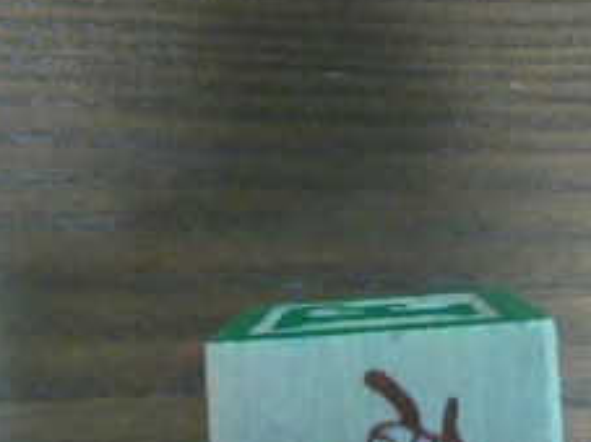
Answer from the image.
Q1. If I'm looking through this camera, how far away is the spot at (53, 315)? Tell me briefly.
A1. 13.0 centimetres, roughly.

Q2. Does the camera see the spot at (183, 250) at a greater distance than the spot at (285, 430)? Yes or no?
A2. yes

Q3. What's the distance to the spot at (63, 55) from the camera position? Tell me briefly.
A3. 13.3 centimetres, roughly.

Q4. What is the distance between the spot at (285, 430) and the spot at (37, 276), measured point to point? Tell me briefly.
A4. About 6.7 centimetres, straight-line.

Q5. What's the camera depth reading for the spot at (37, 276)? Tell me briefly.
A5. 13.0 centimetres.

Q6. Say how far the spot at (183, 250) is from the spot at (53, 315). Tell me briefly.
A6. Around 2.1 centimetres.

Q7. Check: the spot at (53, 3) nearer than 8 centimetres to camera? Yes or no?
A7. no

